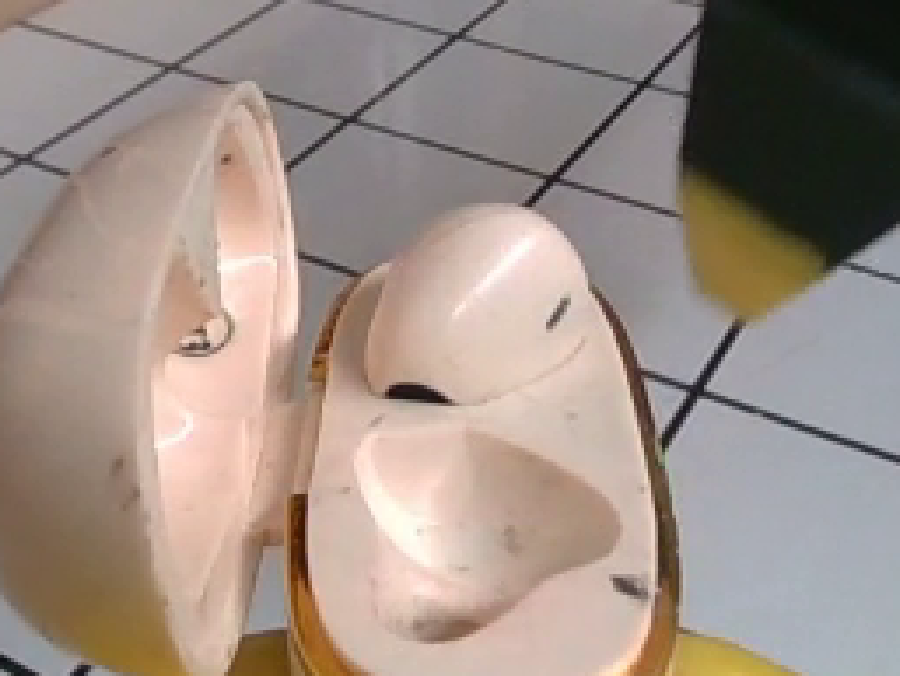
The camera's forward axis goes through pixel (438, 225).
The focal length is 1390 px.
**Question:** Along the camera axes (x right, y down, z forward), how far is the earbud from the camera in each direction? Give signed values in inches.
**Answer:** (0.1, 0.2, 3.5)

